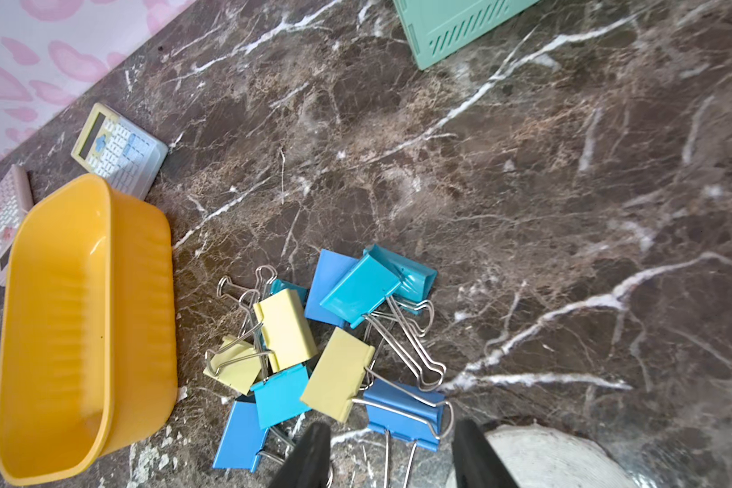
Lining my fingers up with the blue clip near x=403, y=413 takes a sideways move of 0.4 inches right.
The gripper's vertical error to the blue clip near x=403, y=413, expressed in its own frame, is 2.8 inches down.
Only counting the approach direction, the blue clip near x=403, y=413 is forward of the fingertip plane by 2.7 inches.
